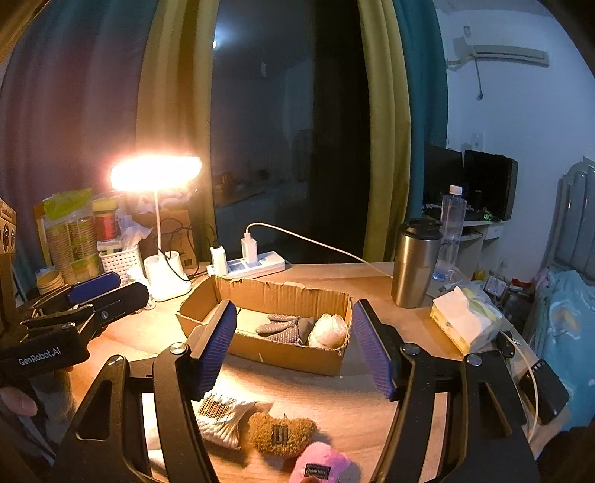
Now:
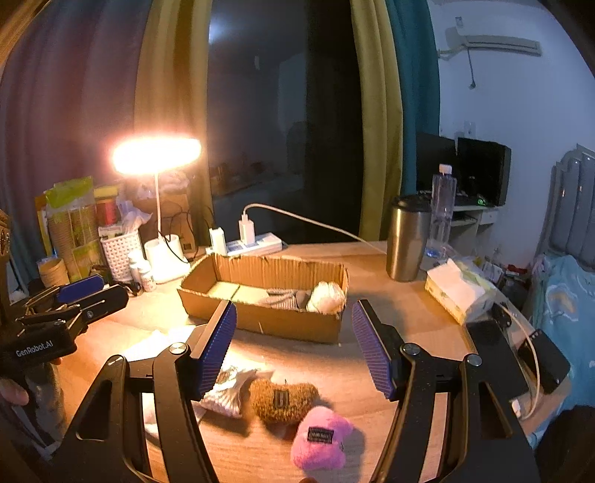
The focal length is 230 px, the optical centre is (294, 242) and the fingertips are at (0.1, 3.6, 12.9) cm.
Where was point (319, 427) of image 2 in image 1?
[316, 463]
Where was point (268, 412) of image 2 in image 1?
[267, 448]
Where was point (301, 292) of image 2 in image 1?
[304, 320]
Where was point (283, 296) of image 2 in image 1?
[284, 323]
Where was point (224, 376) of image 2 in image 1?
[223, 409]
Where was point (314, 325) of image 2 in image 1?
[315, 358]
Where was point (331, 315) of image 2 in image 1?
[333, 351]
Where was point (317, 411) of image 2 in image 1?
[315, 447]
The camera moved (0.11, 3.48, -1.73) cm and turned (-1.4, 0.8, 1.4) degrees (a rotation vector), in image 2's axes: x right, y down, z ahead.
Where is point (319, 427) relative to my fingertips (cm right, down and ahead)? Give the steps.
Same point in image 1: (316, 463)
Lens distortion: too large to triangulate
Depth by eye: about 16.4 cm
Right of the camera: about 2.4 cm
Down from the camera: about 17.4 cm
From the fingertips = (right, down, depth) - fingertips = (2.4, 17.4, 16.4) - (0.1, 3.6, 12.9) = (2.3, 13.8, 3.5) cm
Between the fingers? no
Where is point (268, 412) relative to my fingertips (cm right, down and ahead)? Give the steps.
Same point in image 1: (267, 448)
Lens distortion: too large to triangulate
Depth by eye: about 18.4 cm
Right of the camera: about -2.6 cm
Down from the camera: about 17.2 cm
From the fingertips = (right, down, depth) - fingertips = (-2.6, 17.2, 18.4) - (0.1, 3.6, 12.9) = (-2.7, 13.6, 5.5) cm
Between the fingers? no
